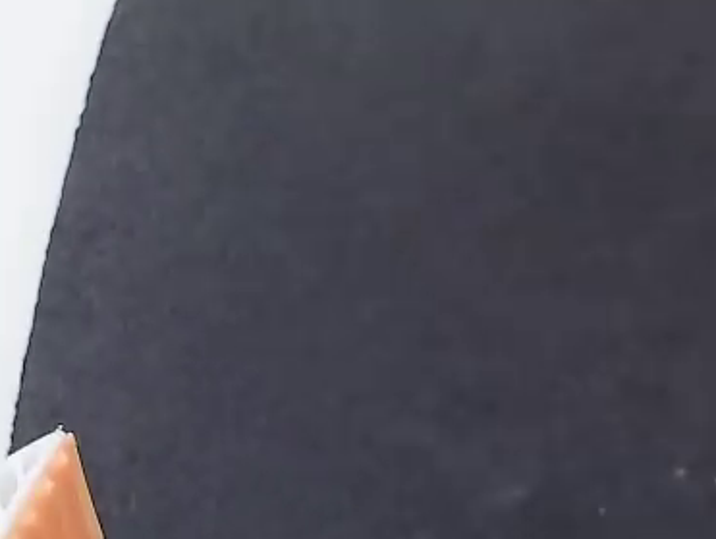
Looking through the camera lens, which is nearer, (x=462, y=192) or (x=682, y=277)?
(x=682, y=277)

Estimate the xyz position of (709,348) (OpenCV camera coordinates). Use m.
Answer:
(0.150, 0.034, 0.439)

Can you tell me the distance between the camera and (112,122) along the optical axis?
54.6 centimetres

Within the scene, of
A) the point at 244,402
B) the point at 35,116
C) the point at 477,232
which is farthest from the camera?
the point at 35,116

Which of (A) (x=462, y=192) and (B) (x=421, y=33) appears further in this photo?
(B) (x=421, y=33)

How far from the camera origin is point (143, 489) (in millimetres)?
431

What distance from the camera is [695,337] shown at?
443 millimetres

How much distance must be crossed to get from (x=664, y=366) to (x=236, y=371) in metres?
0.18

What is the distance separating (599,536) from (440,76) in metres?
0.25

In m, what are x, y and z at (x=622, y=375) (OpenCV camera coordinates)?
(0.110, 0.045, 0.437)

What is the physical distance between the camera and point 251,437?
0.44m

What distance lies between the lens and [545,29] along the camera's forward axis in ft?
1.81

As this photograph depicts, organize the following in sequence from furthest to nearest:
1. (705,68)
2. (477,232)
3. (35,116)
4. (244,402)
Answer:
(35,116)
(705,68)
(477,232)
(244,402)

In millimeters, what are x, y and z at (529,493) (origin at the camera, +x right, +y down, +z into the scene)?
(67, 89, 414)

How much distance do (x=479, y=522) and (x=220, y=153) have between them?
0.23 m

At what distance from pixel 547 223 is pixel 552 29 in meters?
0.13

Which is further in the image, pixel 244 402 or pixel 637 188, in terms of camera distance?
pixel 637 188

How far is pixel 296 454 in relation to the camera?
43.3cm

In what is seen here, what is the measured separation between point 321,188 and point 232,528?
171 mm

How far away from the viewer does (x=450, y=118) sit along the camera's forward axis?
52.3 centimetres

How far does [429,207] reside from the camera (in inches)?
19.45

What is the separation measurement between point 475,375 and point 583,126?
14.6 centimetres

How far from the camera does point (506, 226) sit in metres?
0.48
